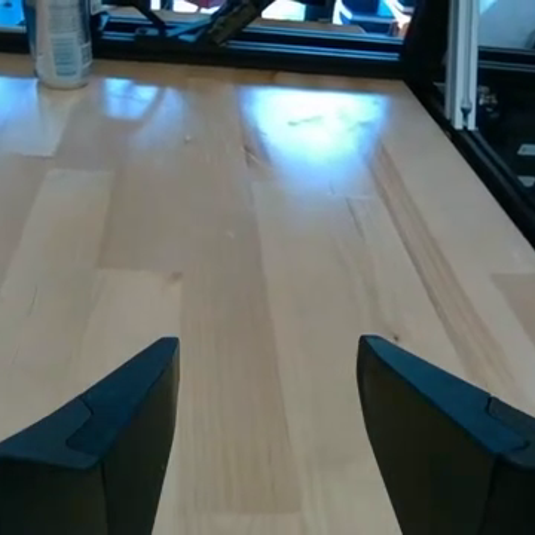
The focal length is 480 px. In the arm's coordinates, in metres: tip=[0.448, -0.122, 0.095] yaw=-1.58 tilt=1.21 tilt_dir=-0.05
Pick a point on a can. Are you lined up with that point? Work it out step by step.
Can: pixel (54, 58)
Spot straight below the gripper: (217, 529)
Gap right in the image ≈ -0.142 m
Gap up in the image ≈ 0.348 m
Image right, in the arm's axes = (cos(yaw), sin(yaw)) = (cos(-1.58), sin(-1.58)) = (-0.009, -1.000)
Image up, in the arm's axes = (-sin(yaw), cos(yaw)) = (1.000, -0.009)
Move = gap right · image right + gap up · image up = -0.142 · (-0.009, -1.000) + 0.348 · (1.000, -0.009) = (0.349, 0.139) m
Target = tip + move = (0.448, -0.122) + (0.349, 0.139) = (0.797, 0.017) m
Distance to move = √(0.349² + 0.139²) = 0.376 m
Lined up (within 0.02 m)? 0.376 ≥ 0.02, so no
